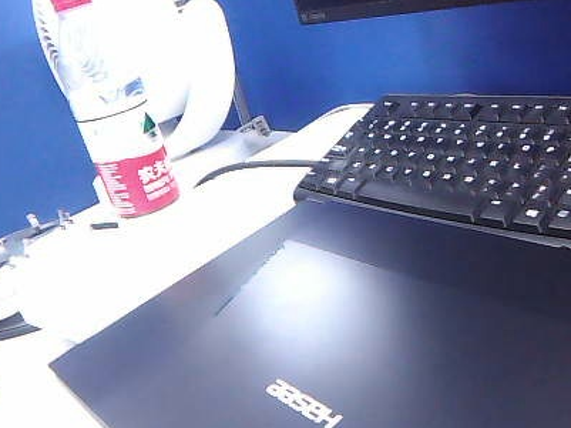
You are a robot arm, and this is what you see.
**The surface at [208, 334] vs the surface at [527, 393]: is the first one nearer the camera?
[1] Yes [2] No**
2

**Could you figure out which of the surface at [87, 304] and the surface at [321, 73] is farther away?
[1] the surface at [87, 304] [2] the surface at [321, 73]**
2

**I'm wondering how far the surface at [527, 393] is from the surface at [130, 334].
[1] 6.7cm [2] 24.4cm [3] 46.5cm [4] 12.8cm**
2

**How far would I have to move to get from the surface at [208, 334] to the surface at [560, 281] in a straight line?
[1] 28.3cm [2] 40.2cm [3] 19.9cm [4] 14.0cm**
3

